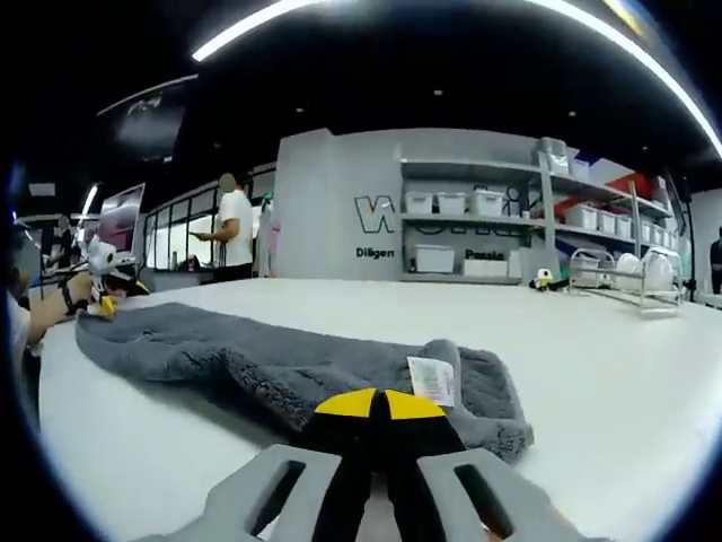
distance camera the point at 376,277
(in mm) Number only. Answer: 2849
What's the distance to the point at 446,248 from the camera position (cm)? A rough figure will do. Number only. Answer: 230
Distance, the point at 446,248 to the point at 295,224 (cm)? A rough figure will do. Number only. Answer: 183
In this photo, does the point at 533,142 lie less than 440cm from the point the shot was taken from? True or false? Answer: true
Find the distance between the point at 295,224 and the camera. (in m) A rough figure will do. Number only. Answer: 2.81
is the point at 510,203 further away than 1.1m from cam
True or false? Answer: true
